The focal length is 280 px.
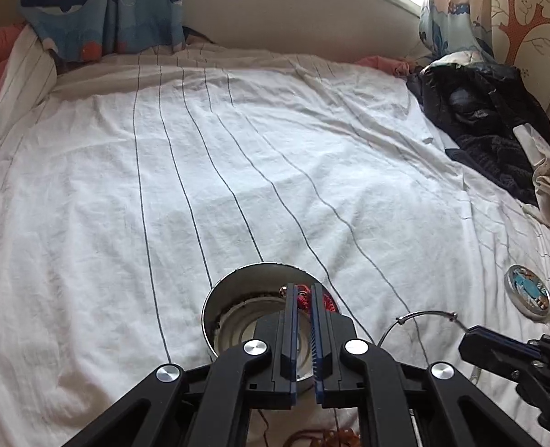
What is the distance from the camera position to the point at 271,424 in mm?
159

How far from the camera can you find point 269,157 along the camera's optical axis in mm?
425

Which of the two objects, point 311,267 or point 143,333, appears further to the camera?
point 311,267

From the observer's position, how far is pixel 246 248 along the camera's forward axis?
0.280 metres

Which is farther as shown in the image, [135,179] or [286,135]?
[286,135]

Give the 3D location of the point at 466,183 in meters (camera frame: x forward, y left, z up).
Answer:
(0.506, -0.416, 0.089)

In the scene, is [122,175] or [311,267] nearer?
[311,267]

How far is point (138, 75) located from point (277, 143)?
15.76 inches

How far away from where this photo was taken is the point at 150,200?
304 mm

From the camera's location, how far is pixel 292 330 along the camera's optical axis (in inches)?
3.49

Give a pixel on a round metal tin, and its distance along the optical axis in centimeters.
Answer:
(228, 312), 20.0 centimeters

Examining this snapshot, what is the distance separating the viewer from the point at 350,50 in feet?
3.171

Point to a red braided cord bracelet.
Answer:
[303,298]

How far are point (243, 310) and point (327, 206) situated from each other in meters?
0.185

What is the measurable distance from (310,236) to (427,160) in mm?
411

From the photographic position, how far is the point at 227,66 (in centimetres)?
68.8

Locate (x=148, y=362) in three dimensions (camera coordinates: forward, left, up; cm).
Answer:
(17.1, 9.4, -10.0)

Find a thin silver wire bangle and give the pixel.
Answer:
(426, 319)

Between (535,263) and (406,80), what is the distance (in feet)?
2.860

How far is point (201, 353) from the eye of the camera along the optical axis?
0.196 metres
